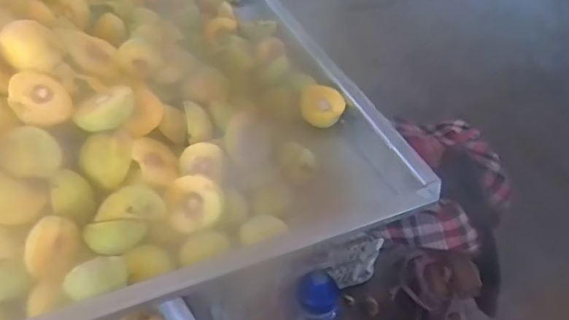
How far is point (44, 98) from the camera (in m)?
0.493
